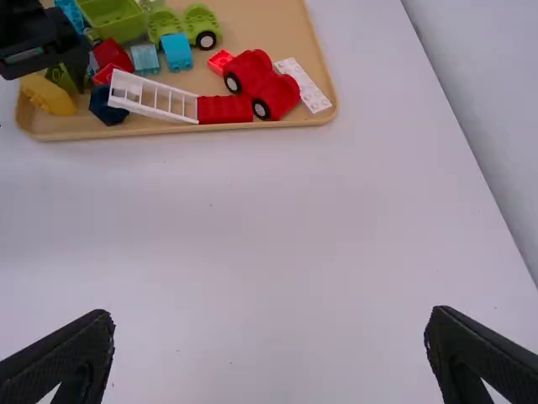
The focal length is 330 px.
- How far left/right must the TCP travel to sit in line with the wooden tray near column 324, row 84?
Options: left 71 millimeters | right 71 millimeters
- right 71 millimeters
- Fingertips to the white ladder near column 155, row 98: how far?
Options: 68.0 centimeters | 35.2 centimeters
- 35.2 centimeters
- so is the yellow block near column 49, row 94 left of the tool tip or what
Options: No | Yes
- Yes
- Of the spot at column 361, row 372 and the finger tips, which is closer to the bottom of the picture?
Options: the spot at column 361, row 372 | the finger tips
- the spot at column 361, row 372
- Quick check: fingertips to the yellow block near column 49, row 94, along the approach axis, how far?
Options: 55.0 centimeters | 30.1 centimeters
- 30.1 centimeters
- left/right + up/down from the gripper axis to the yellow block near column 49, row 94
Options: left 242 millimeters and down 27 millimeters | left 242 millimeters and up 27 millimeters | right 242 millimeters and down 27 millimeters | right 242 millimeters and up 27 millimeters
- left 242 millimeters and up 27 millimeters
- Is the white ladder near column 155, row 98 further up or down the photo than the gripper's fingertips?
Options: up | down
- up
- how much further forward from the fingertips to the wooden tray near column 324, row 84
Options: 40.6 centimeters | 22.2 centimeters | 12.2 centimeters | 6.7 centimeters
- 40.6 centimeters
